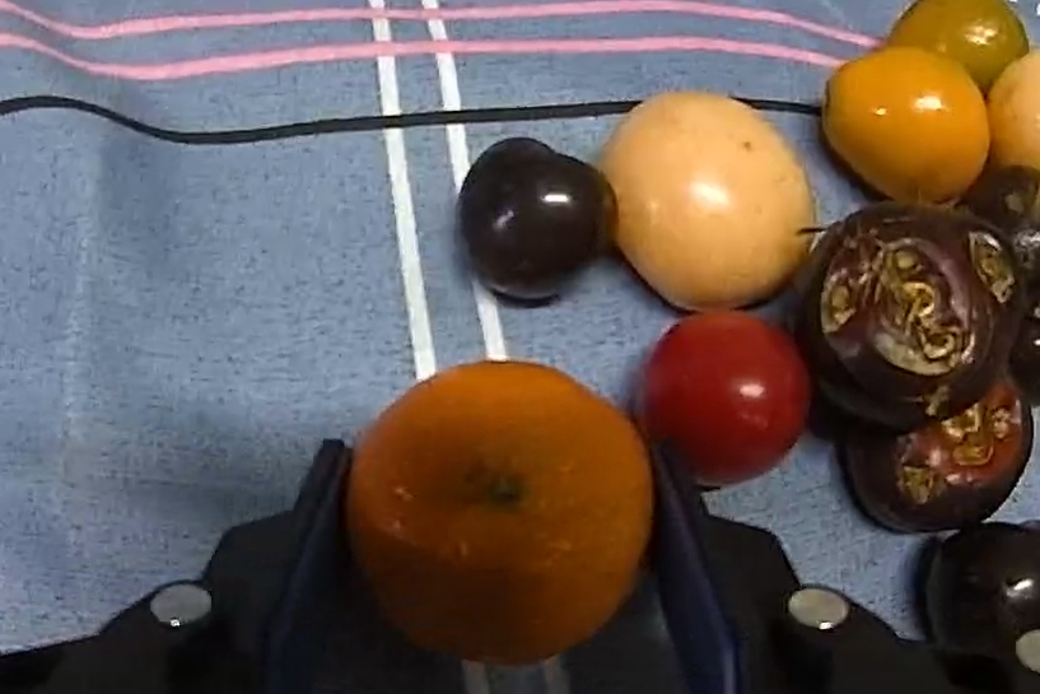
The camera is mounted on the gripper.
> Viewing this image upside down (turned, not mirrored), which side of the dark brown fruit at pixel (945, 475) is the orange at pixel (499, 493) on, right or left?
right
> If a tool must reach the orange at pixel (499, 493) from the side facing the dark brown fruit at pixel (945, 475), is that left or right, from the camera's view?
right
